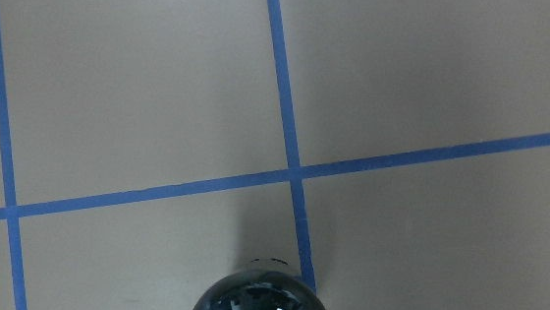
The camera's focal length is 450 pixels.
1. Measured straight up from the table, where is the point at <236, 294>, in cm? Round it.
It's 16 cm up.
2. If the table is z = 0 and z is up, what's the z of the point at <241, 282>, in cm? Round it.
Its height is 16 cm.
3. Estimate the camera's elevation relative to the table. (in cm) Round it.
It's 37 cm up.
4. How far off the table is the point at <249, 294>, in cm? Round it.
Its height is 16 cm.
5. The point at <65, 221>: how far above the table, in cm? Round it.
It's 0 cm up.
